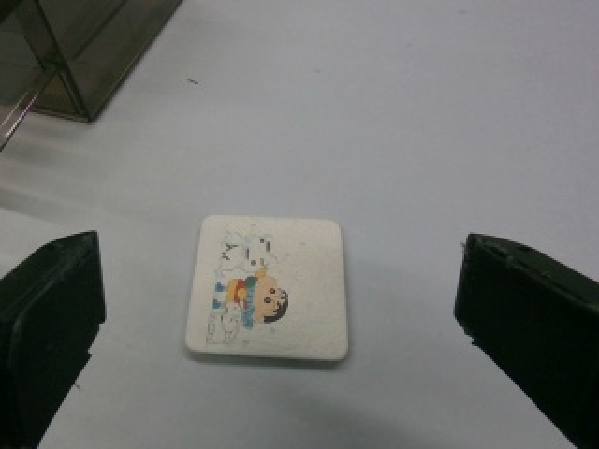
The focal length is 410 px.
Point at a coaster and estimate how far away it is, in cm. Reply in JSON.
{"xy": [266, 311], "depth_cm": 14.8}
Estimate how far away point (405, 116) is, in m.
0.208
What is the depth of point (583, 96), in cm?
21.3
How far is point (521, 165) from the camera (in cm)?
18.9
